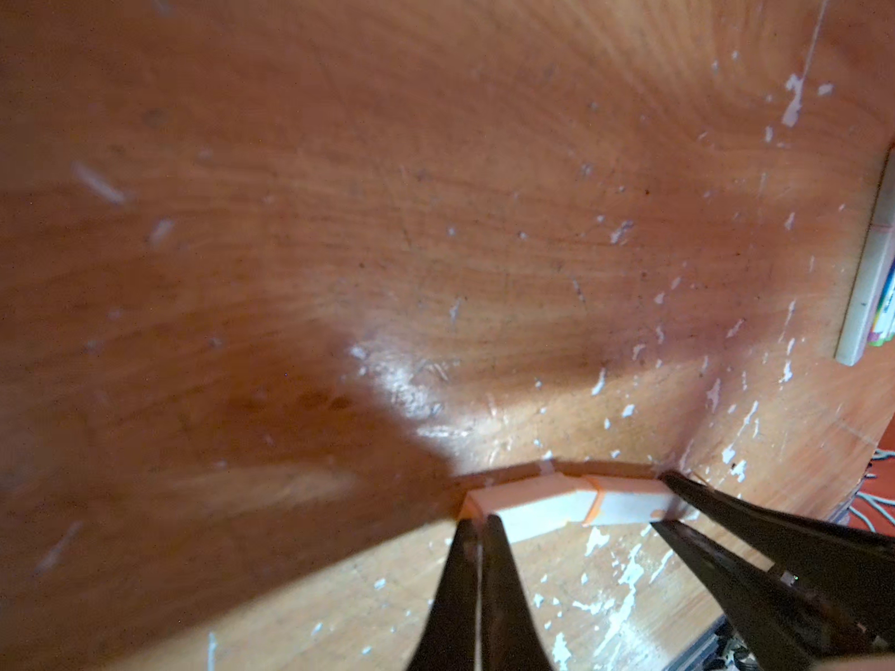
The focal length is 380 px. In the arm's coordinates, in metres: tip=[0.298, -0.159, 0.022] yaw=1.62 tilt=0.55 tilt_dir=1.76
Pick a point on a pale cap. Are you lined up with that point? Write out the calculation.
Pale cap: pixel (526, 504)
Where the gripper would land: (448, 509)
Error right in the image ~ 0.020 m
Error up in the image ~ -0.002 m
Image right, in the arm's axes = (cos(yaw), sin(yaw)) = (cos(1.62), sin(1.62)) = (-0.049, 0.999)
Image up, in the arm's axes = (-sin(yaw), cos(yaw)) = (-0.999, -0.049)
Move = error right * image right + error up * image up = 0.020 * (-0.049, 0.999) + (-0.002) * (-0.999, -0.049) = (0.001, 0.020) m
New position = tip + move = (0.298, -0.159) + (0.001, 0.020) = (0.299, -0.139) m
Length of the move = sqrt(0.001**2 + 0.020**2) = 0.02002 m
Lined up (within 0.02 m)? 0.02002 >= 0.02, so no
